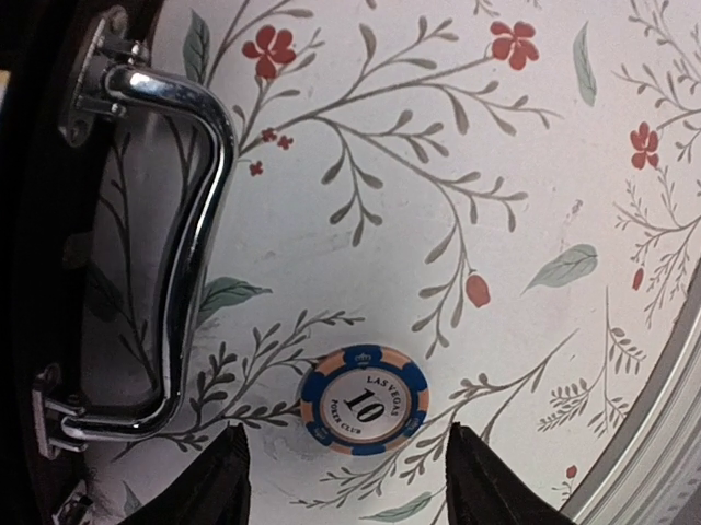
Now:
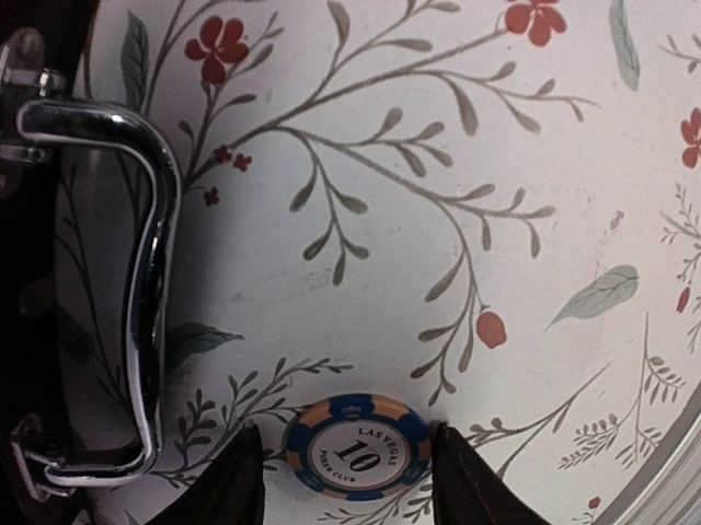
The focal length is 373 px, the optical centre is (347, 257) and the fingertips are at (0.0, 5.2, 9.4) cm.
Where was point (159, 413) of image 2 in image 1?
[184, 365]
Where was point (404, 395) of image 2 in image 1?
[406, 347]
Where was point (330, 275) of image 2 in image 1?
[350, 237]
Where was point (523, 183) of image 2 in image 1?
[502, 173]
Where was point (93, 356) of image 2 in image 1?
[120, 312]
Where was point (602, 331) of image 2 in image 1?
[569, 300]
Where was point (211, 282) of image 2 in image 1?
[248, 241]
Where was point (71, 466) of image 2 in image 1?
[90, 416]
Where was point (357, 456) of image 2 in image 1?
[364, 405]
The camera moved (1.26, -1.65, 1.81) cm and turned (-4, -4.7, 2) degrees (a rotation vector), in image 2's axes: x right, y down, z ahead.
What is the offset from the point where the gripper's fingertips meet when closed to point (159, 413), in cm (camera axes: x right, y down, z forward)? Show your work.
Match in image 1: (184, 365)
Lens distortion: too large to triangulate
Estimated depth ≈ 8.5 cm
Right of the camera ≈ -5.0 cm
Down from the camera ≈ 4.2 cm
Offset = (right, down, depth) − fingertips = (-5.0, 4.2, 8.5) − (0.0, 5.2, 9.4) = (-5.0, -1.0, -0.9) cm
Between the fingers? no
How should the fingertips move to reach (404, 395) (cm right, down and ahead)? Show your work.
Match in image 1: (406, 347)
Lens distortion: small
Corrected for the turn = (406, 347) rotated by (4, 4.7, -2) degrees = (439, 318)
Disparity in y = 318 − 395 = -77 px
Pixels from centre = 318 − 257 = 61 px
Depth = (focal length × move down − pixels from centre × move ahead) / disparity = (373 × (-1.65) − 61 × 1.81) / (-77) = (-615.45 − 110.41) / (-77) = -725.86 / (-77) = 9.4 cm
Right of the camera ≈ 1.5 cm
Down from the camera ≈ 3.7 cm
Offset = (right, down, depth) − fingertips = (1.5, 3.7, 9.4) − (0.0, 5.2, 9.4) = (1.5, -1.5, 0.0) cm
Between the fingers? maybe
